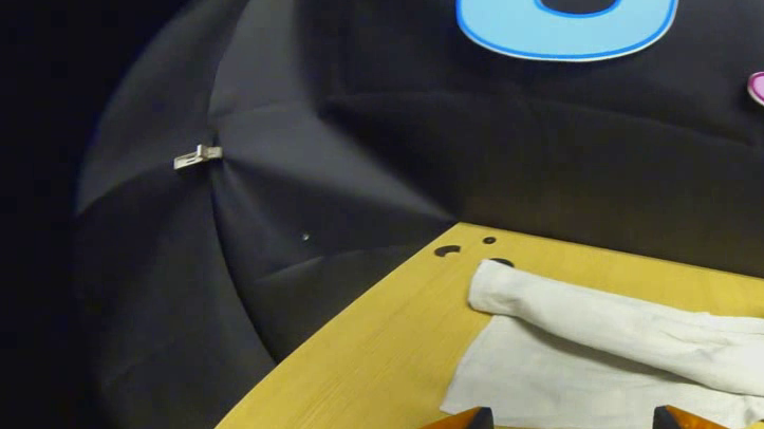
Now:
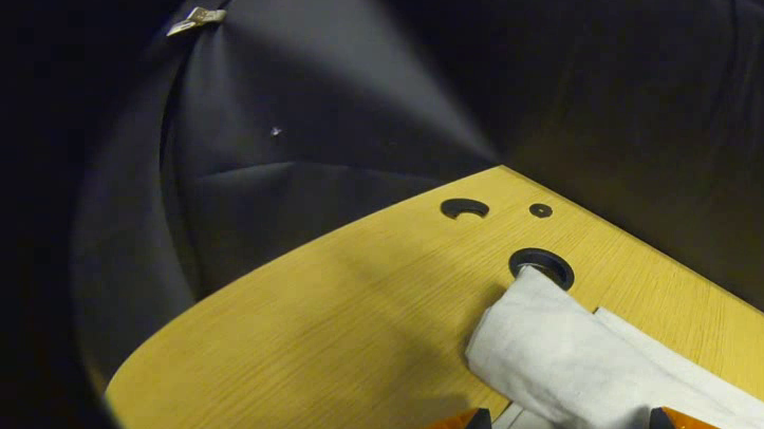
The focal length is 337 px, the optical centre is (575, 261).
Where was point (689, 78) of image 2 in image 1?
[529, 149]
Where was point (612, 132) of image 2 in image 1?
[507, 186]
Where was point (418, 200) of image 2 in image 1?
[414, 257]
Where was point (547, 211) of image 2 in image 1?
[493, 239]
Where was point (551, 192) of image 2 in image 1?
[493, 229]
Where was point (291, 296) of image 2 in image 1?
[382, 303]
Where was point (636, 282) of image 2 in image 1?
[551, 260]
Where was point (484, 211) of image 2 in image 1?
[457, 249]
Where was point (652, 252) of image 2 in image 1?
[560, 243]
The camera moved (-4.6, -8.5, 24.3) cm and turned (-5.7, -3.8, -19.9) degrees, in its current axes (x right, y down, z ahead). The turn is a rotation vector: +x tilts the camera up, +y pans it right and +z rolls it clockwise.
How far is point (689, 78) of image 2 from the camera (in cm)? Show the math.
In image 1: (529, 149)
Lens distortion: too large to triangulate
Depth by eye ≈ 20.8 cm
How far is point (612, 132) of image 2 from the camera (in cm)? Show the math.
In image 1: (507, 186)
Lens distortion: too large to triangulate
Depth by eye ≈ 28.1 cm
